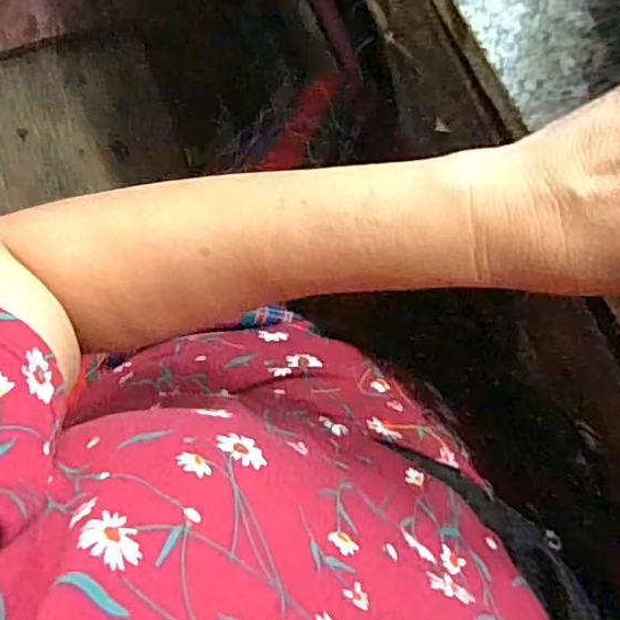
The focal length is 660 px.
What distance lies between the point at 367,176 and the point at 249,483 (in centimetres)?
12.6

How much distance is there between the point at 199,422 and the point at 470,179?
14.4cm

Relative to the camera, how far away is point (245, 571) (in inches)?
8.94

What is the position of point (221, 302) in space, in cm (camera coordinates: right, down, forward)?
(-4.0, -0.5, 28.4)

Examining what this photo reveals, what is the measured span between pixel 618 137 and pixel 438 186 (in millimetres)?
63

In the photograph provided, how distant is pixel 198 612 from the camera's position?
20.4 centimetres

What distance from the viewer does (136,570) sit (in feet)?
0.650

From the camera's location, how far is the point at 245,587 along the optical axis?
222 millimetres

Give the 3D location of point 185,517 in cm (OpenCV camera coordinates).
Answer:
(-4.3, 6.4, 22.4)

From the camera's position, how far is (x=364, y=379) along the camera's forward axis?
43.7 cm

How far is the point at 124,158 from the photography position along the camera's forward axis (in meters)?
0.572

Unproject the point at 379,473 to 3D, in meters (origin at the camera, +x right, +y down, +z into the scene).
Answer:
(0.028, 0.074, 0.347)

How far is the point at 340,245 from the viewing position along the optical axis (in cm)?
26.8

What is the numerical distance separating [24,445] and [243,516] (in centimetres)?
7.9

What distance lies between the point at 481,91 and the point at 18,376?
0.857 ft

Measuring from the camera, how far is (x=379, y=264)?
0.269 m

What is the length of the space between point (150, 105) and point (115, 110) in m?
0.033

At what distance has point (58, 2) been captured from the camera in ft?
1.761
